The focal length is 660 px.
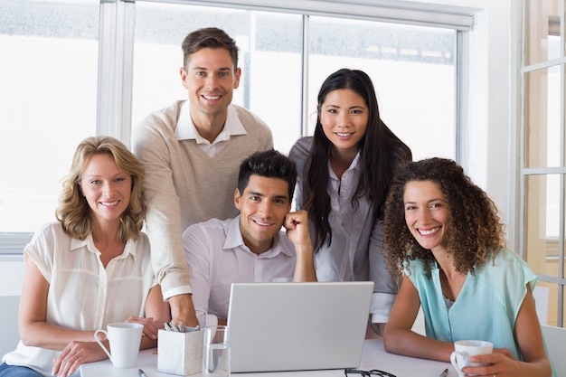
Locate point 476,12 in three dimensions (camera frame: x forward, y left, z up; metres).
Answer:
(3.78, -1.10, 1.00)

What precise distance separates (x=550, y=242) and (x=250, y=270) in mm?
1848

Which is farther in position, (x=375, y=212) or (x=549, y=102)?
(x=549, y=102)

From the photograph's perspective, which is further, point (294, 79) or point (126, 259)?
point (294, 79)

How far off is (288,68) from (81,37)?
1.07 metres

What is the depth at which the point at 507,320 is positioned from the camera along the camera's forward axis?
1.75 metres

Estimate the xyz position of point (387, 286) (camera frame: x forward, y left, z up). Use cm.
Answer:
(221, -35, -32)

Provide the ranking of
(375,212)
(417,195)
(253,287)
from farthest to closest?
(375,212) → (417,195) → (253,287)

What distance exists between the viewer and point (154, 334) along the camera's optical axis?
181 cm

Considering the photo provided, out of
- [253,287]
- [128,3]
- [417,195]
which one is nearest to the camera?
[253,287]

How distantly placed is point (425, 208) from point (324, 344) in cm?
53

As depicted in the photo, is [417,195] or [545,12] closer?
[417,195]

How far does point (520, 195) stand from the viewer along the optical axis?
142 inches

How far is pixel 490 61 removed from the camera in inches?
146

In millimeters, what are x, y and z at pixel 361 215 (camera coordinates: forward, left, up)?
(2295, -271, -94)

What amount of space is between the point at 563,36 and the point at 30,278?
2.69 meters

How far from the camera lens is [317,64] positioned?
3637 mm

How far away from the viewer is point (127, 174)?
2.12 metres

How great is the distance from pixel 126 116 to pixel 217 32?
1.10 metres

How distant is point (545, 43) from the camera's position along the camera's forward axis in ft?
11.2

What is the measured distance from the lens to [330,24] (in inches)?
144

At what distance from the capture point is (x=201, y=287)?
2135 millimetres

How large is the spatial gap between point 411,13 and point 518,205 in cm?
122
